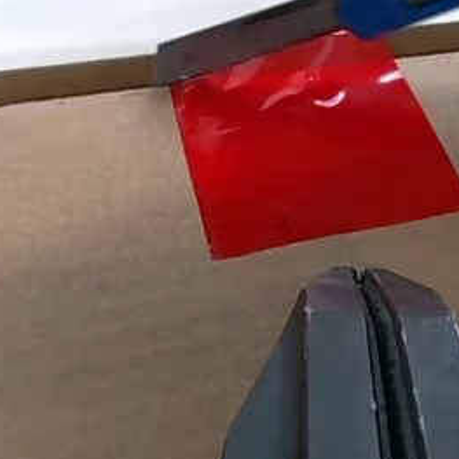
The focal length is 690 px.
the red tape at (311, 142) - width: 5 cm
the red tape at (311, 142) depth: 15 cm
